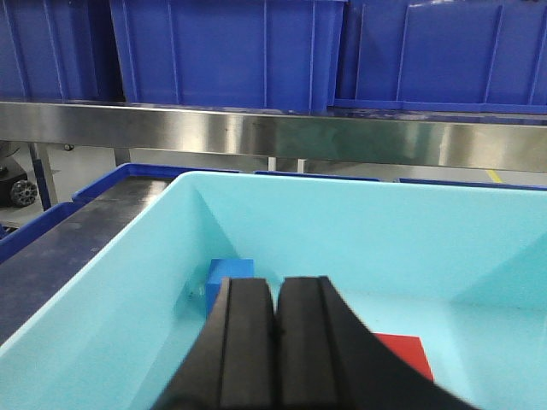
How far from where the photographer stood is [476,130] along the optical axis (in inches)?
20.74

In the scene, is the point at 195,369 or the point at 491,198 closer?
the point at 195,369

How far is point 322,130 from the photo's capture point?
0.551m

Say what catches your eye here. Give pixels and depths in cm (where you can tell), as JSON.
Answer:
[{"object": "light cyan bin", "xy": [110, 290], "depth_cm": 23.8}, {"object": "blue cube", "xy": [229, 268], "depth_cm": 32.9}, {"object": "red cube", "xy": [406, 351]}]

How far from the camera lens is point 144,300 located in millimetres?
275

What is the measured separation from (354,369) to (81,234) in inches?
17.40

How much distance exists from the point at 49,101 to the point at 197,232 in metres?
0.414

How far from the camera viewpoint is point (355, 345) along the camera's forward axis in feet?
0.273

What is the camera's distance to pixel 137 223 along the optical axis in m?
0.268

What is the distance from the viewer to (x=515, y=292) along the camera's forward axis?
0.339 m

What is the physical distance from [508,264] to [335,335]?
0.301 m

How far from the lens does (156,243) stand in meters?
0.295

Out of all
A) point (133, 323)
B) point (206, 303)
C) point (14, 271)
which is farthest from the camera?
point (14, 271)

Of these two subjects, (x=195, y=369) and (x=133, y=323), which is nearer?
(x=195, y=369)

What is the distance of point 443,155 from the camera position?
1.778 feet

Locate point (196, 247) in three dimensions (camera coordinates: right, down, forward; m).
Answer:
(-0.066, 0.048, 0.358)

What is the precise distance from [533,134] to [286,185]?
0.361 metres

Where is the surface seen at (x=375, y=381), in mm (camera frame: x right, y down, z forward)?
(17, 33, 73)
